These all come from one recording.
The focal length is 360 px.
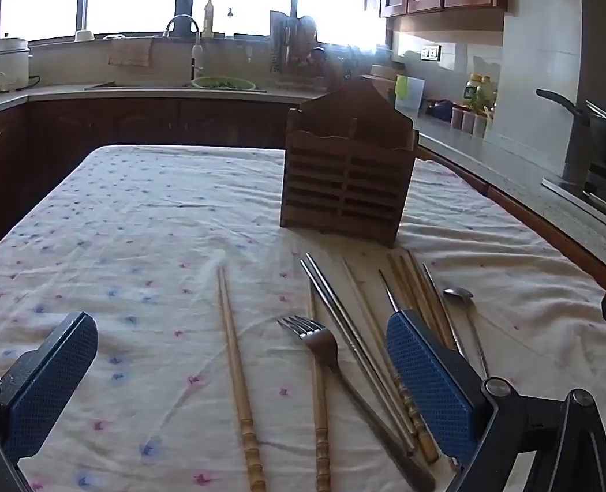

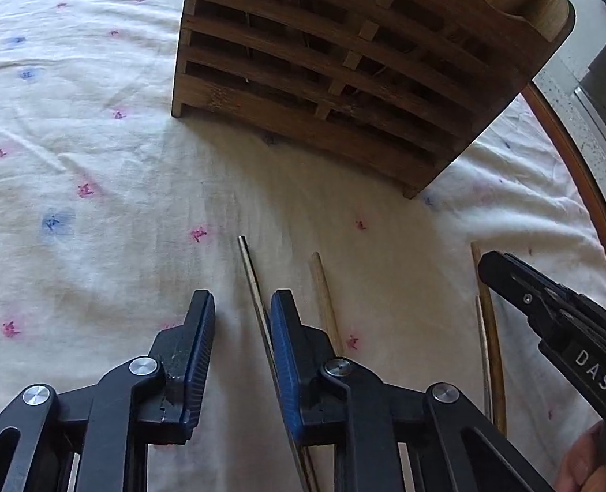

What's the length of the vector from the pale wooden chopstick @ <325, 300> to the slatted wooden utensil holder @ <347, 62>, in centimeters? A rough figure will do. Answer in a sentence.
A string stretched from the pale wooden chopstick @ <325, 300> to the slatted wooden utensil holder @ <347, 62> would measure 9 centimetres.
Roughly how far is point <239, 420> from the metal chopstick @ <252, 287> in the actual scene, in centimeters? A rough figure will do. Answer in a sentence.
The straight-line distance between point <239, 420> and the metal chopstick @ <252, 287> is 5 centimetres.
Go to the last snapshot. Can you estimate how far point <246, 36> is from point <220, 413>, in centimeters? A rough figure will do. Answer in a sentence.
The Euclidean distance from point <220, 413> to point <246, 36> measures 14 centimetres.
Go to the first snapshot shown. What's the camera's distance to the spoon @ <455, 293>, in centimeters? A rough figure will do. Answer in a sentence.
The distance from the camera to the spoon @ <455, 293> is 33 centimetres.
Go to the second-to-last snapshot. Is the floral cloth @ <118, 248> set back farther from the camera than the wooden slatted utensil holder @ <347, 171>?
No.
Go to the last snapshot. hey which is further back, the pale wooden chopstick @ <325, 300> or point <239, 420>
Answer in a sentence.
Of the pair the pale wooden chopstick @ <325, 300> and point <239, 420>, the one farther out is the pale wooden chopstick @ <325, 300>.
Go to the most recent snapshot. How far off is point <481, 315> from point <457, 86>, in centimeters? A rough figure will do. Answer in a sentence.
From point <457, 86> to point <481, 315> it is 12 centimetres.
